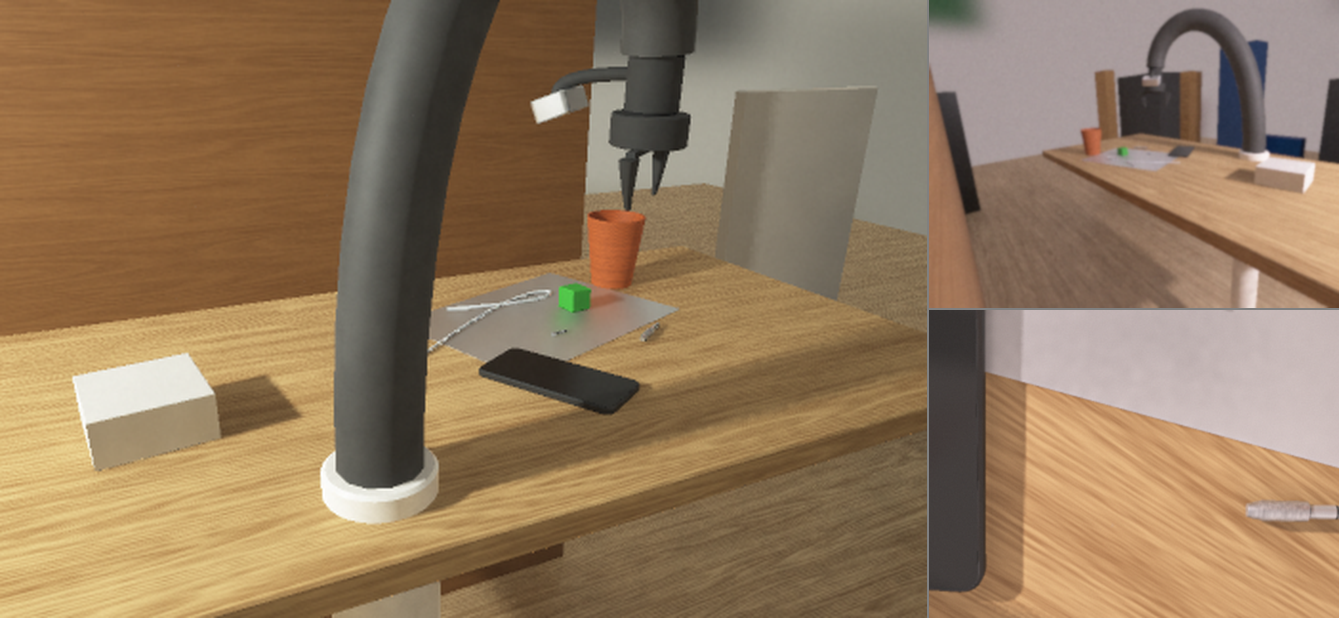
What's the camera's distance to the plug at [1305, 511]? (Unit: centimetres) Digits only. 25.8
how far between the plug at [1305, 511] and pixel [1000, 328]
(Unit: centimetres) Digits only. 14.7
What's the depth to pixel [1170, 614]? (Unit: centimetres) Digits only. 28.2
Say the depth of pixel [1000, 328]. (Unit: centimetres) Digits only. 24.6
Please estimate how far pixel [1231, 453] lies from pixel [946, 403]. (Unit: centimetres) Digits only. 11.8
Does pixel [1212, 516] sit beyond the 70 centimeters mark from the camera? No.
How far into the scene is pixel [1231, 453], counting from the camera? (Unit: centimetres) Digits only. 26.0
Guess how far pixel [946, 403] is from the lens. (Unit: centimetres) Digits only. 24.6
